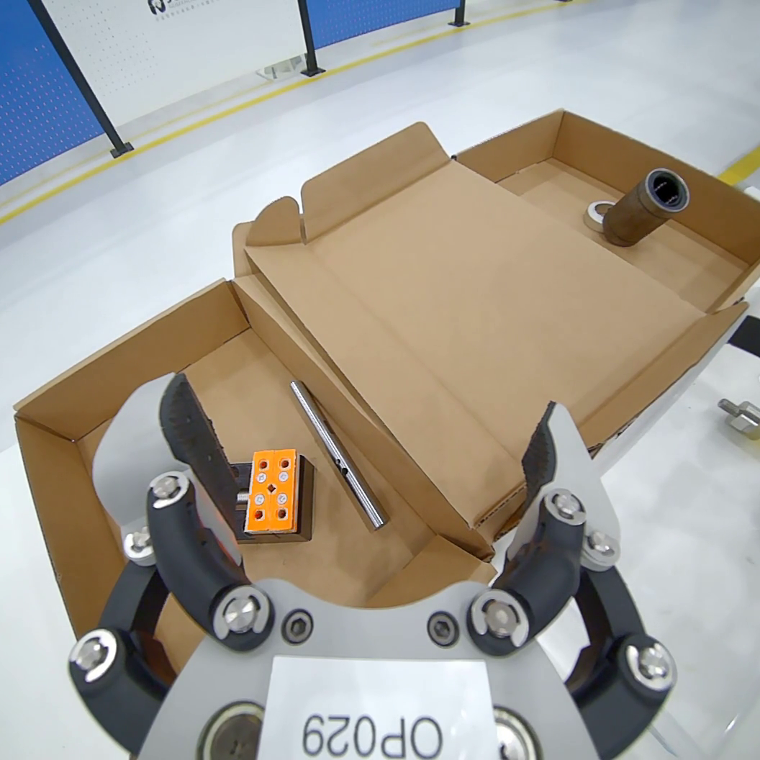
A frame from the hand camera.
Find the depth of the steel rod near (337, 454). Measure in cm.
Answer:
28.7
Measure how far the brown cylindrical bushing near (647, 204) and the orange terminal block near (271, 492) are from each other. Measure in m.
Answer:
0.452
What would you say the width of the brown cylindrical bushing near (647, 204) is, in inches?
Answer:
1.9
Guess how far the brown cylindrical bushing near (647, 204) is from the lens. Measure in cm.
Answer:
33.8
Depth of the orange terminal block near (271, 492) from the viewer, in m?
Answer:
0.237
